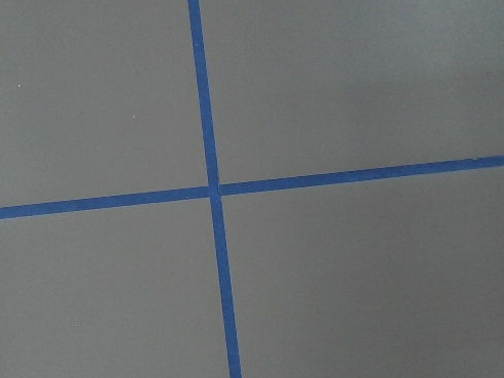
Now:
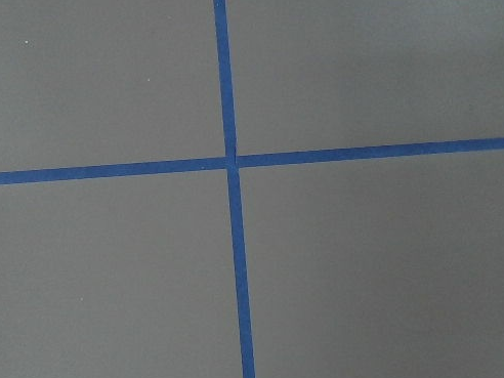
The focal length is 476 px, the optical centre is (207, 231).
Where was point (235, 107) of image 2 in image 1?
[215, 139]
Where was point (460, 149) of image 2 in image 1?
[430, 170]
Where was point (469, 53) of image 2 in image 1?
[435, 81]
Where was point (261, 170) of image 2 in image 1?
[242, 197]
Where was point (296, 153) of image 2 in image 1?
[275, 180]
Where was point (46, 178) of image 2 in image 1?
[40, 212]
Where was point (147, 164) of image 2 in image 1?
[134, 195]
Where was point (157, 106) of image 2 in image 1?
[142, 140]
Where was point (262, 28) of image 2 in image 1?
[239, 64]
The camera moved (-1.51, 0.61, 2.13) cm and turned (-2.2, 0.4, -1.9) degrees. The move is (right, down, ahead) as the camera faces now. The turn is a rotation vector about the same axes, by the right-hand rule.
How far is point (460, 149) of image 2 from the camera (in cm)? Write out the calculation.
Same point in image 1: (430, 170)
Lens distortion: small
Without the rotation = (430, 170) rotated by (2.2, -0.4, 1.9) degrees = (429, 159)
Disparity in x = 429 - 460 = -31 px
Pixels from centre = 429 - 207 = 222 px
Depth = (focal length * move right - pixels from centre * move ahead) / disparity = (476 * (-1.51) - 222 * 2.13) / (-31) = (-718.76 - 472.86) / (-31) = -1191.62 / (-31) = 38.4 cm
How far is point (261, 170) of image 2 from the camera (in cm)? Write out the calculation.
Same point in image 1: (242, 197)
Lens distortion: small
Without the rotation = (242, 197) rotated by (2.2, -0.4, 1.9) degrees = (240, 180)
Disparity in x = 240 - 261 = -21 px
Pixels from centre = 240 - 207 = 33 px
Depth = (focal length * move right - pixels from centre * move ahead) / disparity = (476 * (-1.51) - 33 * 2.13) / (-21) = (-718.76 - 70.29) / (-21) = -789.05 / (-21) = 37.6 cm
